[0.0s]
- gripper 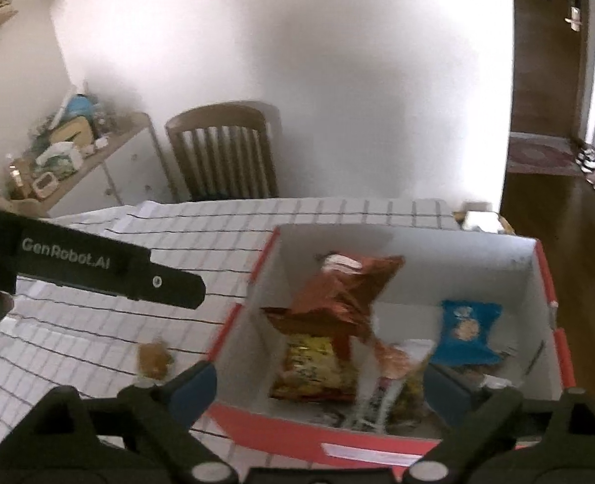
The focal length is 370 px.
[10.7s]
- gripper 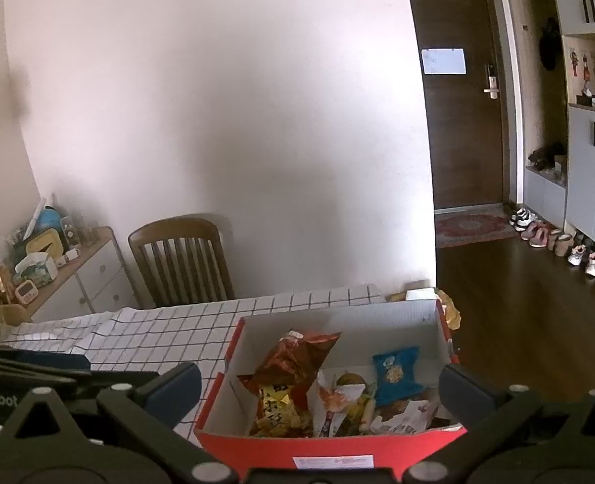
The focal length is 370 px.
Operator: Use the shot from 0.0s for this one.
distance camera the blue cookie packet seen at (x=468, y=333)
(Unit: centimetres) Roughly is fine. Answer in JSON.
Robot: {"answer_cm": 32}
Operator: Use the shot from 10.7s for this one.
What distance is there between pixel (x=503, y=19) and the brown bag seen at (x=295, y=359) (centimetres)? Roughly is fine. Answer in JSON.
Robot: {"answer_cm": 293}
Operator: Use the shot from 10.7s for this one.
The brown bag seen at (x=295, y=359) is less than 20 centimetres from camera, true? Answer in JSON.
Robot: {"answer": false}
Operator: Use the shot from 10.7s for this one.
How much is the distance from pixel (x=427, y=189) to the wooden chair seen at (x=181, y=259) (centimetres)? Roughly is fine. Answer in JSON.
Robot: {"answer_cm": 97}
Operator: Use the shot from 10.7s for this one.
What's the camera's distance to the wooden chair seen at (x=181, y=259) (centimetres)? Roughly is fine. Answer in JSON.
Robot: {"answer_cm": 141}
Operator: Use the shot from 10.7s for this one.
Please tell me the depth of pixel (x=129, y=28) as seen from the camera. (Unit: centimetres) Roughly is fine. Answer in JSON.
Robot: {"answer_cm": 109}
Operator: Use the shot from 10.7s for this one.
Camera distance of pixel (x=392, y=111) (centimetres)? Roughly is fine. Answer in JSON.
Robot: {"answer_cm": 117}
